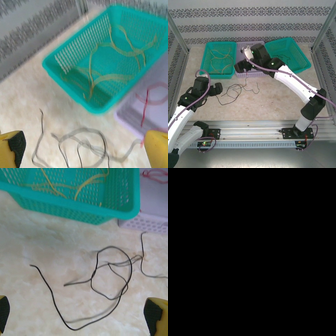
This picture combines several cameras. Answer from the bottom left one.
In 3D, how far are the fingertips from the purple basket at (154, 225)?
~30.8 centimetres

